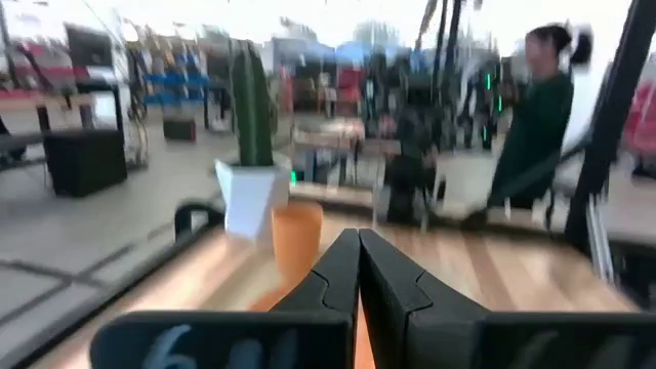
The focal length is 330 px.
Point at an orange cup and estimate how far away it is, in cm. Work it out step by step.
Location: (299, 254)
Endpoints: (273, 245), (319, 245)
Size in the image = 319 - 273 = 46 px
Actual size ≈ 7.0 cm
Distance from the camera = focal length * actual size / size in the image = 330 * 7.0 / 46 = 50.2 cm
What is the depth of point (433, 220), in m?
0.752
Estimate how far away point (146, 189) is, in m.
3.368
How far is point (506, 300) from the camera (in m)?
0.507
